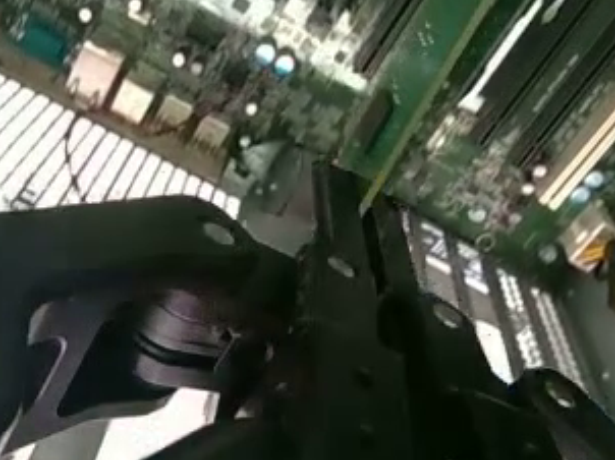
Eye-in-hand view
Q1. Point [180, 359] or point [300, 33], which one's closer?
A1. Point [180, 359].

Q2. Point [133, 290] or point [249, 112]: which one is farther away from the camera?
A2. Point [249, 112].

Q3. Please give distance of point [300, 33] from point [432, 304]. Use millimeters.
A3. 238 millimeters.

